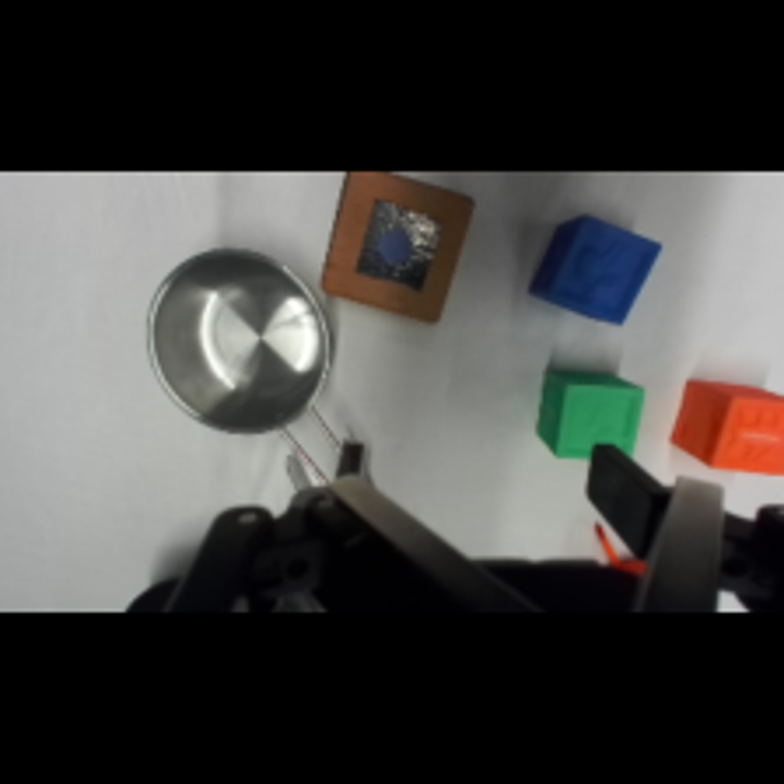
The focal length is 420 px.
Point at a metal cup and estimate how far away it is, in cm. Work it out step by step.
Position in the image: (239, 337)
Edges: (220, 427), (292, 279)
Size in the image = sqrt((292 - 220)^2 + (427 - 279)^2) = 165 px
Actual size: about 12.9 cm
Distance from the camera = focal length * actual size / size in the image = 420 * 12.9 / 165 = 32.8 cm
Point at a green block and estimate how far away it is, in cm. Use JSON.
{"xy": [589, 411], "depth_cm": 31.1}
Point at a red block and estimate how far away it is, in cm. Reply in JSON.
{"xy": [733, 425], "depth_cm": 30.5}
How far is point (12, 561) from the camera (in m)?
0.42
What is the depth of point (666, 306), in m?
0.33
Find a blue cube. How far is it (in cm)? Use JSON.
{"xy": [596, 267], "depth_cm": 28.5}
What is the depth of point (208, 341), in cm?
35.5
